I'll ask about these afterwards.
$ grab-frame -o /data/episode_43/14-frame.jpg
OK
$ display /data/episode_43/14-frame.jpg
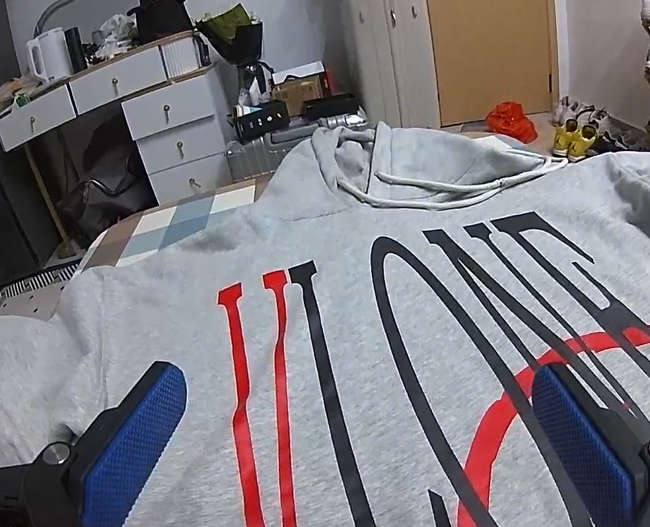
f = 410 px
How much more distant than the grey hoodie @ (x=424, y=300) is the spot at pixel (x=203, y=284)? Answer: About 7.4 centimeters.
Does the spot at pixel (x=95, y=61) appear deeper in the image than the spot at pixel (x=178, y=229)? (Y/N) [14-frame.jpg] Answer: Y.
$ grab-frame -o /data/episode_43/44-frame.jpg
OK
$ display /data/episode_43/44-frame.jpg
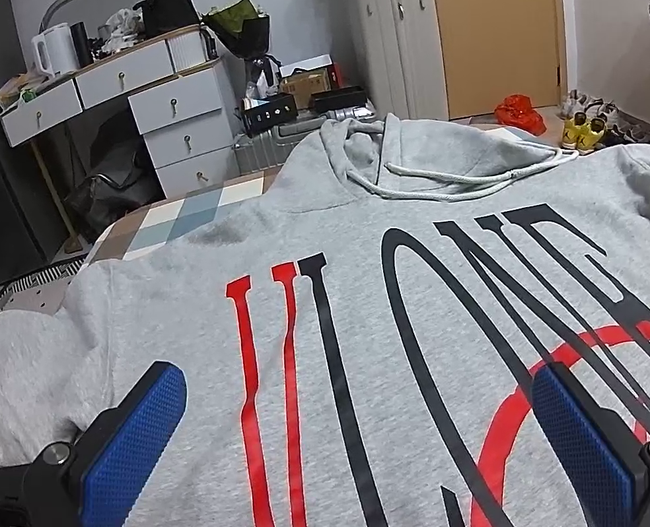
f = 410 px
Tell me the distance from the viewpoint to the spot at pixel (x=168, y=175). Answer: About 141.6 centimeters.
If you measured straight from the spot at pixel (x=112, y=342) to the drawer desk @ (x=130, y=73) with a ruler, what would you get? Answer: About 123.4 centimeters.
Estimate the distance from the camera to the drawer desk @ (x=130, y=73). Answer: About 118.3 centimeters.
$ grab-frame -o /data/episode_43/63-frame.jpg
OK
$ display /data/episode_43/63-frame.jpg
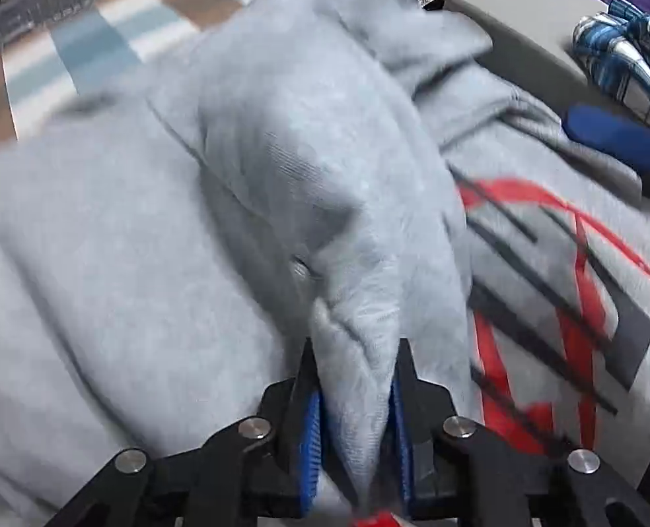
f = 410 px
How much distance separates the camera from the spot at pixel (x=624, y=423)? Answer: About 15.0 centimeters.
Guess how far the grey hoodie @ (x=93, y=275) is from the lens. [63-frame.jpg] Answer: About 12.4 centimeters.
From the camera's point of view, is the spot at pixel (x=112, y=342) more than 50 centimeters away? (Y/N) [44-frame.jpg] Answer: N.
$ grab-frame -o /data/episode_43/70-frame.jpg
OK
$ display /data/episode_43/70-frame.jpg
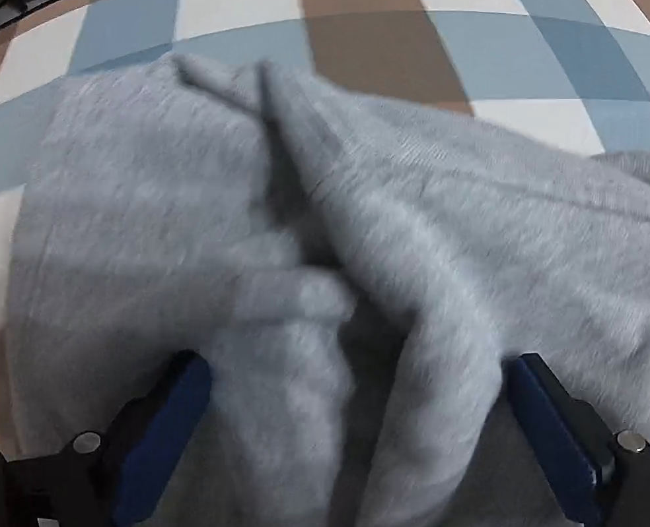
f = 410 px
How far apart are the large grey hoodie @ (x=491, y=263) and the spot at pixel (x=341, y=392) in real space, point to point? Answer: About 5.3 centimeters.
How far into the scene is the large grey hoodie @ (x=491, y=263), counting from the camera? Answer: About 10.4 centimeters.
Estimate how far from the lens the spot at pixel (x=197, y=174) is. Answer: About 11.4 centimeters.
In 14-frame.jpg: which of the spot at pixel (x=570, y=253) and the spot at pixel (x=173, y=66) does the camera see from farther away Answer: The spot at pixel (x=173, y=66).
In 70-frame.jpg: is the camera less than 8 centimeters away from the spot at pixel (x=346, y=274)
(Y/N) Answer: N.
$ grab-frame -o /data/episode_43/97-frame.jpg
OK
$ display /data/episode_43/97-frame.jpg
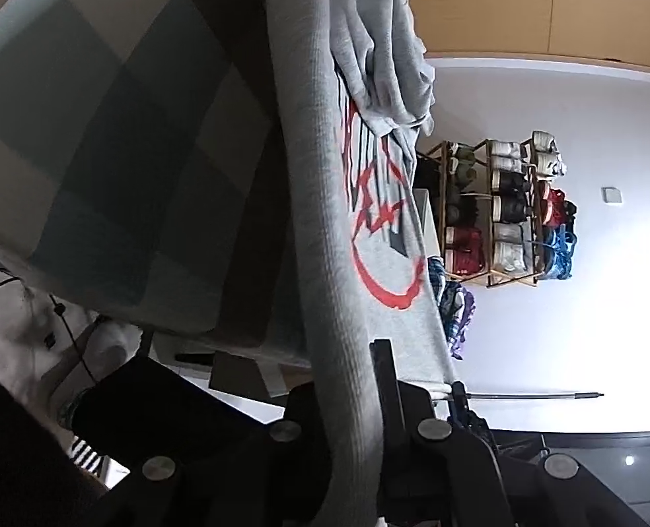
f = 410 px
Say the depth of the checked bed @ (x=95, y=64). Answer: About 11.6 centimeters.
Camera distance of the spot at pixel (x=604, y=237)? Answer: About 158.7 centimeters.
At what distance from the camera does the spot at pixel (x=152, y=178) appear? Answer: About 15.5 centimeters.
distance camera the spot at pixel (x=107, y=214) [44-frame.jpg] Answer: About 151.9 centimeters.
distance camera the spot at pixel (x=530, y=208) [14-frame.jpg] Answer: About 37.0 centimeters.
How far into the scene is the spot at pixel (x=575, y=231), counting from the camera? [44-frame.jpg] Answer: About 31.1 centimeters.
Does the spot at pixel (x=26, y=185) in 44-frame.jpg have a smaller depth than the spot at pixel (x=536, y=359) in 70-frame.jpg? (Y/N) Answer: N.
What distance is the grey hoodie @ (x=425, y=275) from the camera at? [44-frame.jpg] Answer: About 30.9 centimeters.
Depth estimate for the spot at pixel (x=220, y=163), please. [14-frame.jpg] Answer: About 140.8 centimeters.
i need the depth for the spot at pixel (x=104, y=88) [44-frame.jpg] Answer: About 118.5 centimeters.
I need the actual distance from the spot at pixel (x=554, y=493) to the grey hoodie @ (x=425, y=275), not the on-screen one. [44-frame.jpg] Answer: About 19.1 centimeters.
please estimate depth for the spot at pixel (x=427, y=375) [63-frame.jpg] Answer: About 12.0 centimeters.
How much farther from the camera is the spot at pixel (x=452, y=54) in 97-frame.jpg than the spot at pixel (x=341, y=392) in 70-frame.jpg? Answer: 206.5 centimeters.
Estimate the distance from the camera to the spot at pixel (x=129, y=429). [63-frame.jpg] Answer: About 11.0 centimeters.
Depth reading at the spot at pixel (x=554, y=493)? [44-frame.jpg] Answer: About 15.3 centimeters.
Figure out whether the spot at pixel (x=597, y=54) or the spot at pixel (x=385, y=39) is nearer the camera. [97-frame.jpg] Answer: The spot at pixel (x=385, y=39).
